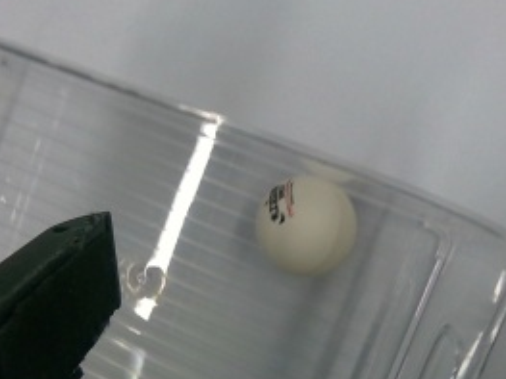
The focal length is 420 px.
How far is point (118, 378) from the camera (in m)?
0.220
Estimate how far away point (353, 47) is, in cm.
19.7
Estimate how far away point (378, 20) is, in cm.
19.4
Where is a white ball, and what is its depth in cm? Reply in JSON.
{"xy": [304, 226], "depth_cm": 15.4}
